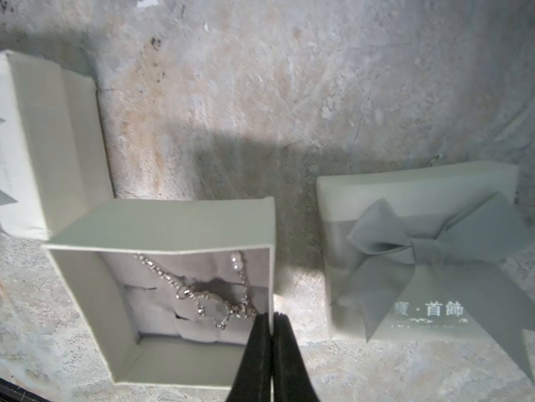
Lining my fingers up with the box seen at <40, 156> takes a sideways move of 10.2 cm left.
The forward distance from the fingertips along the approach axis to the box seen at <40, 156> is 3.3 cm.
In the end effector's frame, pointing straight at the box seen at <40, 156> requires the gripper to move up.
